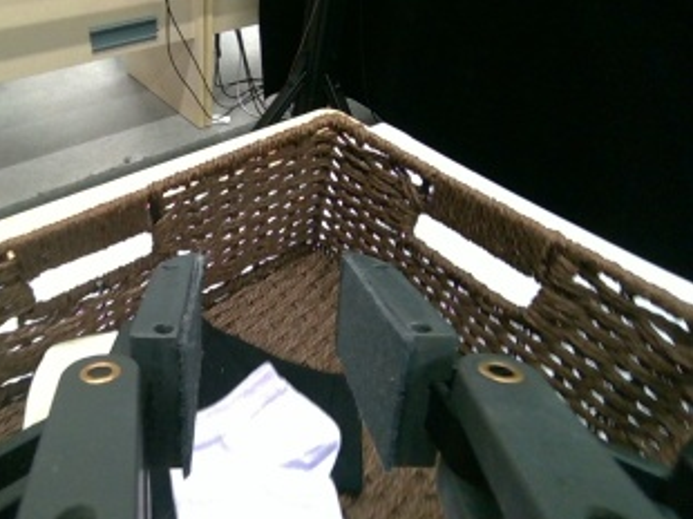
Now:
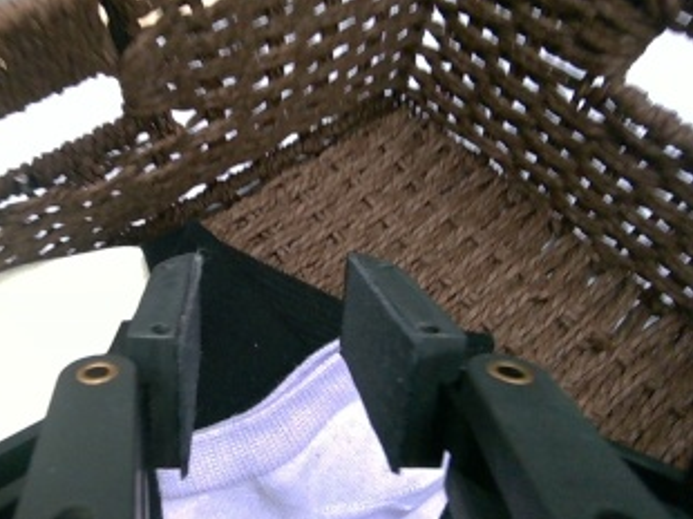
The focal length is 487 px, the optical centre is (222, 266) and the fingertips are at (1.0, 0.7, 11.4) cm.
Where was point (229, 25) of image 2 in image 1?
[208, 208]
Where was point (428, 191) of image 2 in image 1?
[332, 298]
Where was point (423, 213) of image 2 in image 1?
[329, 312]
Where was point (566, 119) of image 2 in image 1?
[396, 255]
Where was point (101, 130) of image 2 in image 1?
[140, 260]
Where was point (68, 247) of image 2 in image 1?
[113, 327]
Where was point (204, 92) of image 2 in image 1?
[195, 241]
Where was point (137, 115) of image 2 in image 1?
[159, 252]
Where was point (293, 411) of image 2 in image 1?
[243, 401]
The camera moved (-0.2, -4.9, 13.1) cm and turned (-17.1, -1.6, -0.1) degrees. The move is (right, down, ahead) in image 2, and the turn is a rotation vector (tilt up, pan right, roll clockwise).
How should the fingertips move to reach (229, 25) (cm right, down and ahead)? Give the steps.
Same point in image 1: (208, 208)
Lens distortion: small, but there's too little parallax to triangulate reliably
Estimated depth ≈ 16.0 cm
Right of the camera = (x − centre x) × depth / focal length = (229 − 222) × 16.0 / 487 = 0.2 cm
Down from the camera = (y − centre y) × depth / focal length = (25 − 266) × 16.0 / 487 = -7.9 cm
Offset = (right, down, depth) − fingertips = (0.2, -7.9, 16.0) − (1.0, 0.7, 11.4) = (-0.8, -8.6, 4.6) cm
Between the fingers? no
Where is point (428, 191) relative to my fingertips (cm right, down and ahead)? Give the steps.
Same point in image 1: (332, 298)
Lens distortion: small
Without the rotation = (332, 298) rotated by (17.1, 1.6, 0.1) degrees = (350, 150)
Disparity in x = 350 − 428 = -78 px
Pixels from centre = 350 − 222 = 128 px
Depth = (focal length × move right − pixels from centre × move ahead) / disparity = (487 × (-0.2) − 128 × 13.1) / (-78) = (-97.4 − 1676.8) / (-78) = -1774.2 / (-78) = 22.7 cm
Right of the camera = (x − centre x) × depth / focal length = (428 − 222) × 22.7 / 487 = 9.6 cm
Down from the camera = (y − centre y) × depth / focal length = (191 − 266) × 22.7 / 487 = -3.5 cm
Offset = (right, down, depth) − fingertips = (9.6, -3.5, 22.7) − (1.0, 0.7, 11.4) = (8.6, -4.2, 11.3) cm
Between the fingers? no
